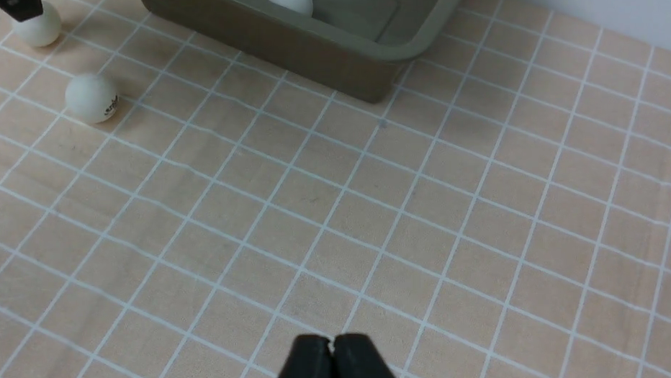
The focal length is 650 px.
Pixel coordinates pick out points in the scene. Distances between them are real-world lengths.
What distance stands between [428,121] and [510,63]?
0.350 ft

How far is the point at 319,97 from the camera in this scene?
0.567 meters

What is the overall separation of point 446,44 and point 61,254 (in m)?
0.379

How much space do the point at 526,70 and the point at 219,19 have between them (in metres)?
0.276

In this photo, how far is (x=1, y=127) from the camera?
526 mm

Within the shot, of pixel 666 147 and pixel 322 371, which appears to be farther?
pixel 666 147

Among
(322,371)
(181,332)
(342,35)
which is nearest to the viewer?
(322,371)

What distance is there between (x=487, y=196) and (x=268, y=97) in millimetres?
201

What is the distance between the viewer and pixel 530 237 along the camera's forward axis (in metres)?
0.504

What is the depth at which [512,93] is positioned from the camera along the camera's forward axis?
22.98 inches

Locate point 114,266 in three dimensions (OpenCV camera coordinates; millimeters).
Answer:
(-160, 56, 465)

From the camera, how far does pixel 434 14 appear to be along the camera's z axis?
501mm

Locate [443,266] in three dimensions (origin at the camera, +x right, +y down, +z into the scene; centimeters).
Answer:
(8.0, 5.7, 48.5)

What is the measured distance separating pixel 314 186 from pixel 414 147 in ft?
0.303

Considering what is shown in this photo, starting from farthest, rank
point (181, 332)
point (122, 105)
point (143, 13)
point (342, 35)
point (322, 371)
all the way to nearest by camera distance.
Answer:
point (143, 13) > point (122, 105) > point (342, 35) > point (181, 332) > point (322, 371)

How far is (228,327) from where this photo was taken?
446 mm

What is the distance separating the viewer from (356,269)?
18.83 inches

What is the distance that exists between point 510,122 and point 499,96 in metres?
0.030

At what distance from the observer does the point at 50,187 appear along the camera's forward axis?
49.8 cm

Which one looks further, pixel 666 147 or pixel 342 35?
pixel 666 147

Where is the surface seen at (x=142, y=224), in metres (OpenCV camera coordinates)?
(-0.145, 0.027, 0.486)

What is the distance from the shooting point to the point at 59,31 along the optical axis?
0.573 m
